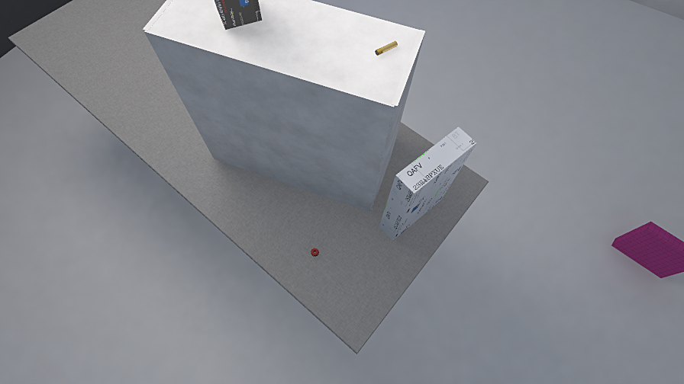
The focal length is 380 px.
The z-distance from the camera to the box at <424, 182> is 0.77 m.
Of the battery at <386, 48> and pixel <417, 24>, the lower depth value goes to the battery at <386, 48>.
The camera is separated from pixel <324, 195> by 1.08 m.
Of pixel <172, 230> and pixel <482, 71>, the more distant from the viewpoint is pixel <482, 71>.
